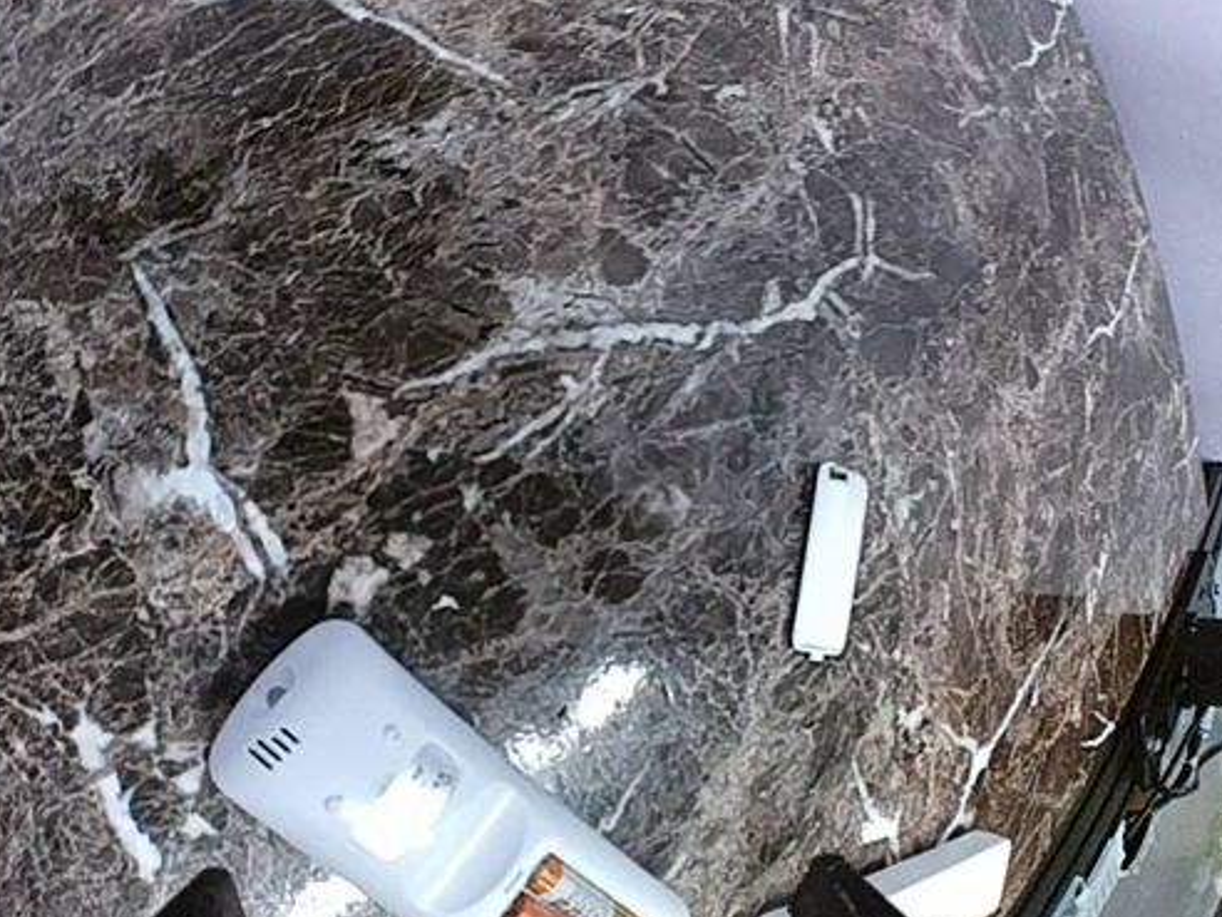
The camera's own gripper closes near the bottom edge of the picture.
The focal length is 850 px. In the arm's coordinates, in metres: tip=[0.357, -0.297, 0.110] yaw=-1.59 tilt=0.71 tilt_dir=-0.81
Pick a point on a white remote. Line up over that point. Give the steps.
White remote: pixel (825, 605)
Where the gripper would land: (323, 761)
Offset right in the picture ≈ 0.169 m
Offset up in the picture ≈ 0.015 m
Picture right, in the arm's axes = (cos(yaw), sin(yaw)) = (cos(-1.59), sin(-1.59)) = (-0.019, -1.000)
Picture up, in the arm's axes = (-sin(yaw), cos(yaw)) = (1.000, -0.019)
Move = offset right × picture right + offset up × picture up = 0.169 × (-0.019, -1.000) + 0.015 × (1.000, -0.019) = (0.012, -0.169) m
Goal = tip + move = (0.357, -0.297) + (0.012, -0.169) = (0.369, -0.466) m
Length of the move = √(0.012² + (-0.169)²) = 0.169 m
Lined up to begin with (within 0.02 m)? 0.169 ≥ 0.02, so no
